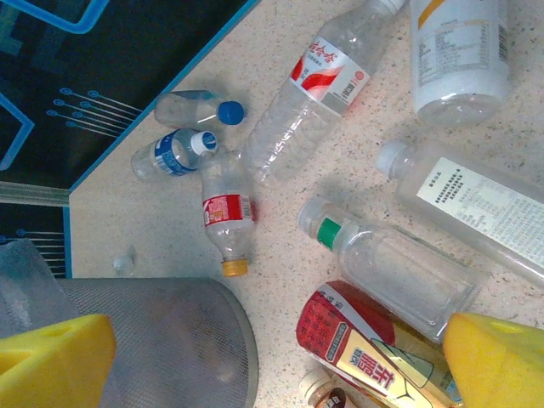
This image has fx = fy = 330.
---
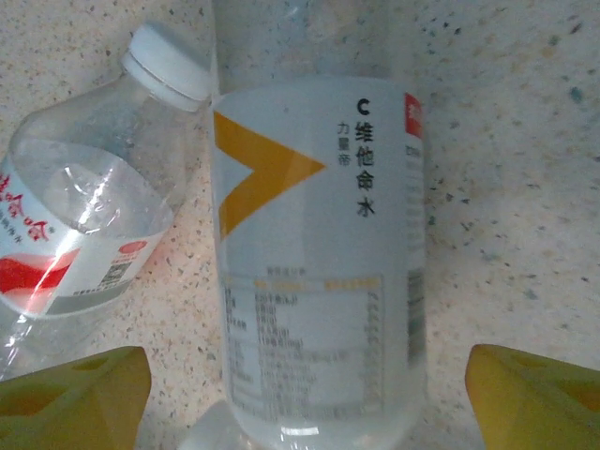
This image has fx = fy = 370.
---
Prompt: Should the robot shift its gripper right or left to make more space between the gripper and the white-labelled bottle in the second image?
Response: right

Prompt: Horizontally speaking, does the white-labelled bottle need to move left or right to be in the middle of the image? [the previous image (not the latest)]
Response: left

